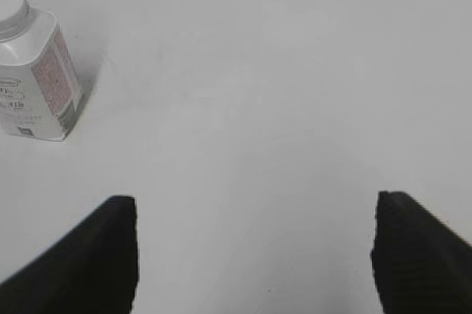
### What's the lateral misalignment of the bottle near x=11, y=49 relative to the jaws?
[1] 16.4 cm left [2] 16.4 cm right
[1] 16.4 cm left

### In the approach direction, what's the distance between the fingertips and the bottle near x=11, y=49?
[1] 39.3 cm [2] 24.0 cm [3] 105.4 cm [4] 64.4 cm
[2] 24.0 cm

